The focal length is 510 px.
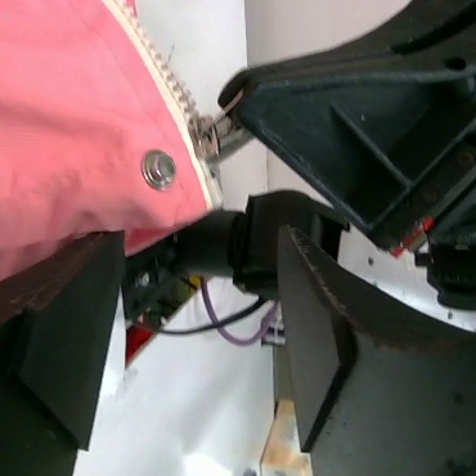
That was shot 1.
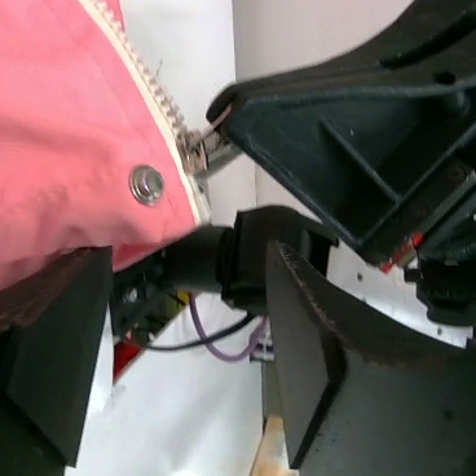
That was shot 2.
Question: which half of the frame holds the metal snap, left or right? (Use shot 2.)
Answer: Left.

